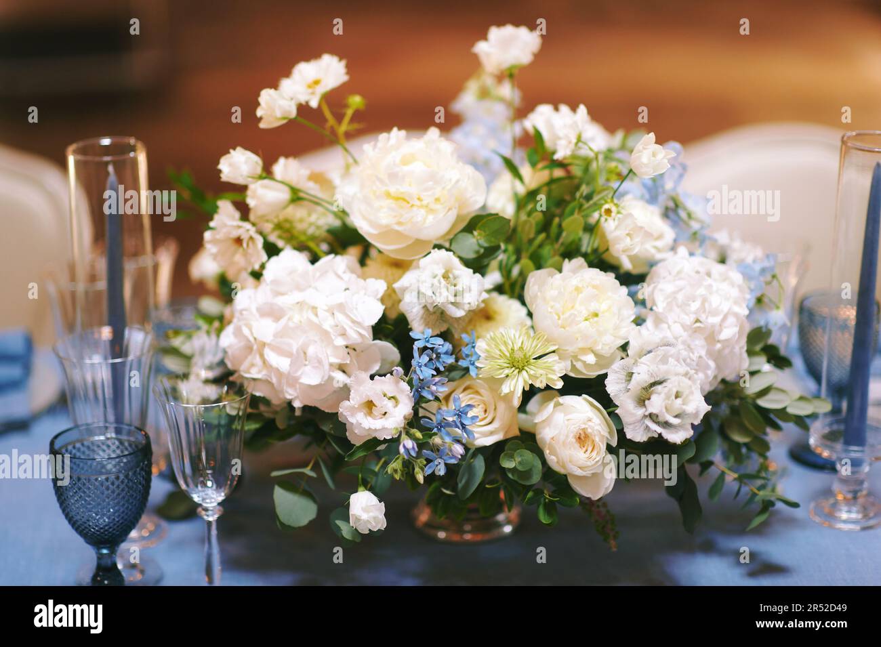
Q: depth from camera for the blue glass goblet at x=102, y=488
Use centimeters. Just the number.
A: 128.1
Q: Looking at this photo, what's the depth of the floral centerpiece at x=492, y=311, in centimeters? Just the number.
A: 134.9
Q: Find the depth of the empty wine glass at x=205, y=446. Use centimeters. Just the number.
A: 127.7
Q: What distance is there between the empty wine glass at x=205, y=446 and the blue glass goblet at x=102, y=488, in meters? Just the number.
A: 0.094
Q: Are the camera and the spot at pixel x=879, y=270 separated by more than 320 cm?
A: No
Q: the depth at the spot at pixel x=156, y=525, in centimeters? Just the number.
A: 141.9
